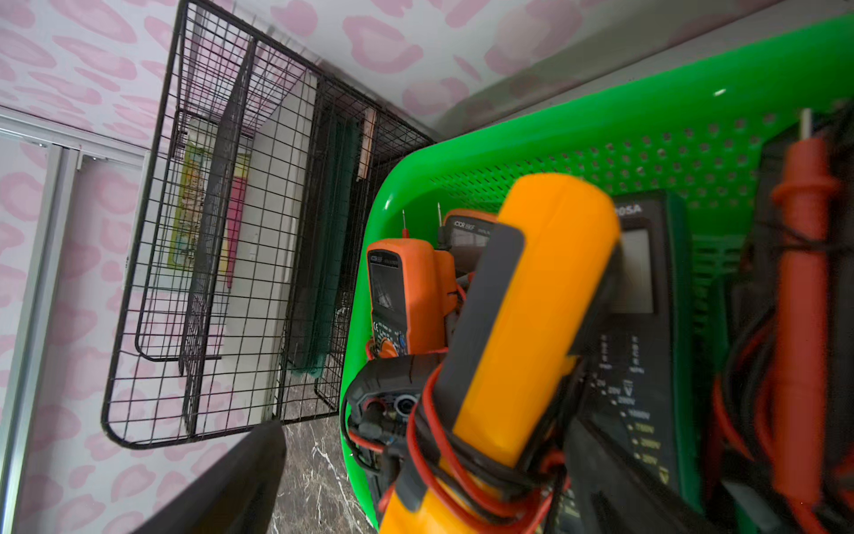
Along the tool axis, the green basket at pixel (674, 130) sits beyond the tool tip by 73 millimetres.
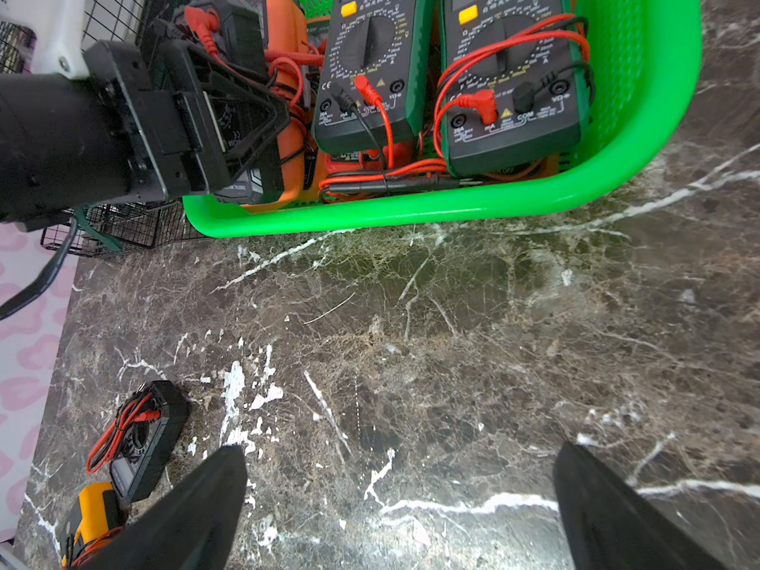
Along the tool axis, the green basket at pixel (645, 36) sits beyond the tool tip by 133 millimetres.
